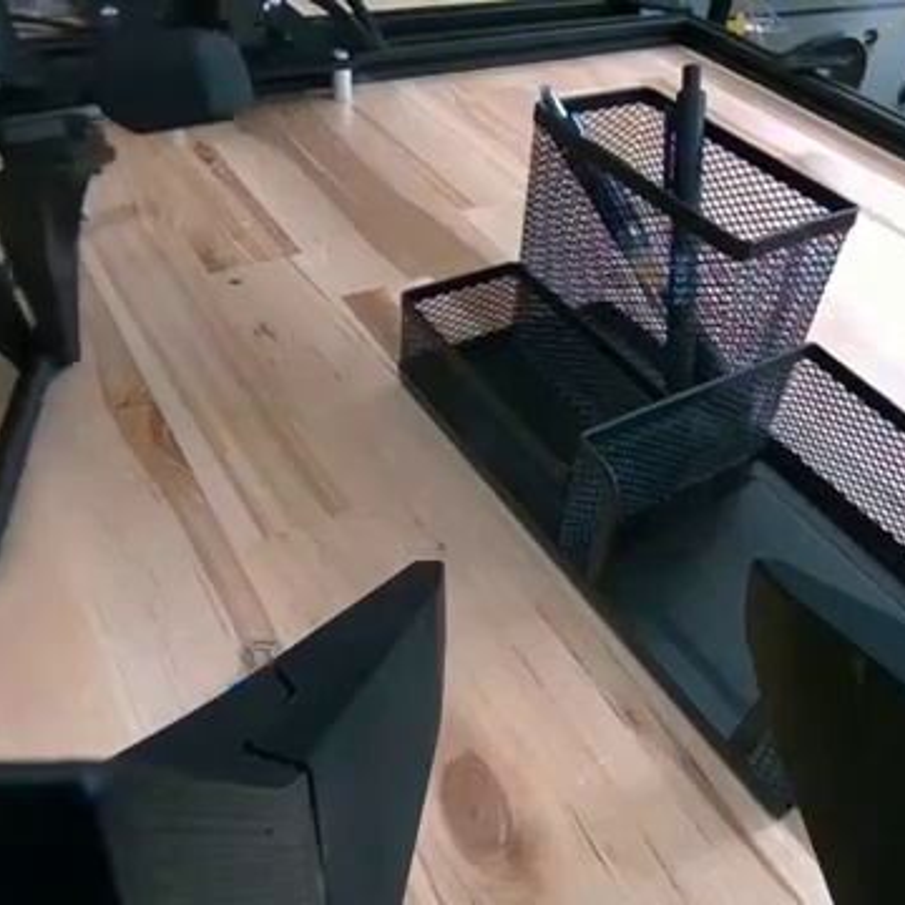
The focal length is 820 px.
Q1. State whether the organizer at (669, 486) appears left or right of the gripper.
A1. right

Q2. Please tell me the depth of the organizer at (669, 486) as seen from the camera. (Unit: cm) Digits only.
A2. 28.1

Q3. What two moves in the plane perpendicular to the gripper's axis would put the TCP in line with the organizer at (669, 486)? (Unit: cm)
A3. right by 3.7, then down by 5.4

